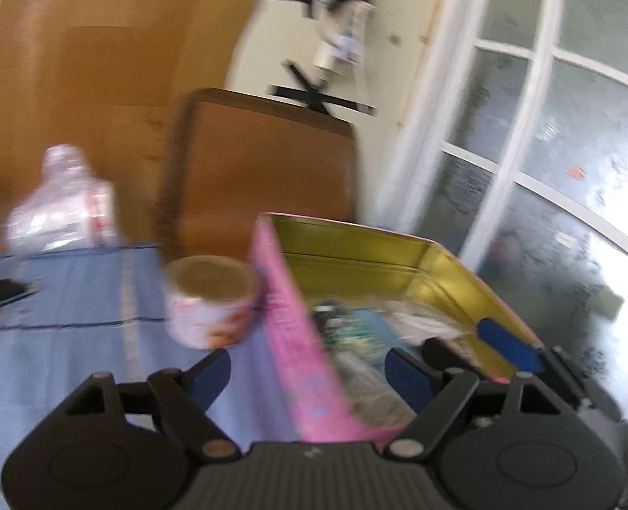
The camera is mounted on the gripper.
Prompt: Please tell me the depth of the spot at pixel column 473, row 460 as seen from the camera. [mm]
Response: about 47 mm

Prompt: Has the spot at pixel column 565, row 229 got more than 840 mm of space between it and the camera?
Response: no

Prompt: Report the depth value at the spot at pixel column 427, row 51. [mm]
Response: about 581 mm

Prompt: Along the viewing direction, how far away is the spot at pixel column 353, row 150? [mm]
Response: about 593 mm

